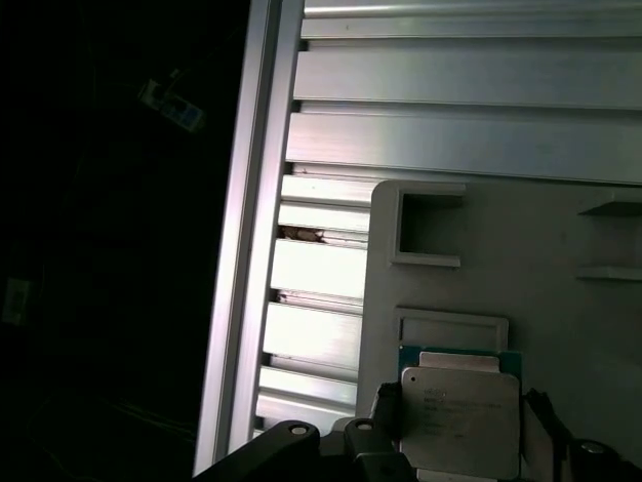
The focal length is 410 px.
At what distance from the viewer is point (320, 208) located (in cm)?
23.7

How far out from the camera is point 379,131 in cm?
23.3

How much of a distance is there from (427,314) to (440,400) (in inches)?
3.29

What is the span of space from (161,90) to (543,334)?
4.042 feet

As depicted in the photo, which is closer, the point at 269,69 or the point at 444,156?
the point at 444,156

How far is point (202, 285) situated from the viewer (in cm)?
109.8

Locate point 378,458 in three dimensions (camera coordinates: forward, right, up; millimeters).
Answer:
(80, 12, -43)

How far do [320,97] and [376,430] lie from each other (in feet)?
0.637

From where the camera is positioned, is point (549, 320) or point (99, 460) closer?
point (549, 320)

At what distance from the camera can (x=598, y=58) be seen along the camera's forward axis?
0.698 feet

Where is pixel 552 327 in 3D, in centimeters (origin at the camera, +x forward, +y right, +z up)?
(19.8, 11.4, -4.3)

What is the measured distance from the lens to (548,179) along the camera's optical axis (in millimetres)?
214

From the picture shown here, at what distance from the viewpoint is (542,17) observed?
0.221m

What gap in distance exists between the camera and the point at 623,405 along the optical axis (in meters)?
0.190

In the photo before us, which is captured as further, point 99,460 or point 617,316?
point 99,460

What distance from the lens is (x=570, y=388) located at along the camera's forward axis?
19.4 cm

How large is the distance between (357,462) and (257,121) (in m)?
0.204
